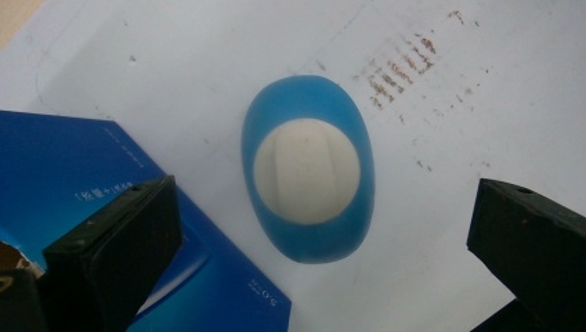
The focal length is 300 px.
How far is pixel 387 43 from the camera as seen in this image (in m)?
0.263

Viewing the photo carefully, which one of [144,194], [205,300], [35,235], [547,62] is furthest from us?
[547,62]

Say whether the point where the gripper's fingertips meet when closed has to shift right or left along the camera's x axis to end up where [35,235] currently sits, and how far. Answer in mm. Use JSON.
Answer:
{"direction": "left", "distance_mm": 129}

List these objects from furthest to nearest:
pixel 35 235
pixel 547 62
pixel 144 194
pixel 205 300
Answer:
1. pixel 547 62
2. pixel 205 300
3. pixel 35 235
4. pixel 144 194

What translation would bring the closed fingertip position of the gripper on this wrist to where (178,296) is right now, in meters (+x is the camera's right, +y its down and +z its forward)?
(-0.080, 0.073, 0.070)

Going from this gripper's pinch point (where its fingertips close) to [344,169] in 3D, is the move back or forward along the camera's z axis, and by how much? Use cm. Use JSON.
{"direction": "back", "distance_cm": 2.3}

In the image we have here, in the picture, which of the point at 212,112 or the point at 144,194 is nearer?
the point at 144,194

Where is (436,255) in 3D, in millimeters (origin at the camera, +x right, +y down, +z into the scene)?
(136, 84, 279)

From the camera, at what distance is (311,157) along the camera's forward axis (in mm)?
87

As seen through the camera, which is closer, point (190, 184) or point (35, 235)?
point (35, 235)

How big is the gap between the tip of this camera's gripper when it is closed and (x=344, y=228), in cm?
2.0

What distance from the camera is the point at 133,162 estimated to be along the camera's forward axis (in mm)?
252

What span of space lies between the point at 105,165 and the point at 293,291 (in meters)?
0.198

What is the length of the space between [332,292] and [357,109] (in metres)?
0.174

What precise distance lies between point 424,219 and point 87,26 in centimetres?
36.0

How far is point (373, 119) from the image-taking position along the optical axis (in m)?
0.270

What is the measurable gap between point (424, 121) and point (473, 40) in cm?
8.0

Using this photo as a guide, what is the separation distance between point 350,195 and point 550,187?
0.916 ft

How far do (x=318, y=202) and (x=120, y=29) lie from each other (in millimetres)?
282

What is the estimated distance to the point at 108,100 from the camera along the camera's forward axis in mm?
281

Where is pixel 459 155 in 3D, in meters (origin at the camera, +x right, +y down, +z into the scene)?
(0.152, -0.010, 0.270)

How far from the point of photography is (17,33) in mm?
281

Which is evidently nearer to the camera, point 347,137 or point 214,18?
point 347,137

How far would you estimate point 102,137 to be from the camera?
24.5 centimetres

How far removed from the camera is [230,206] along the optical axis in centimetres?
28.5

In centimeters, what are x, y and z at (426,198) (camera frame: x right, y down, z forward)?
(12.4, 3.0, 27.5)

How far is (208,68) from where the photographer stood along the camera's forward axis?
0.273 metres
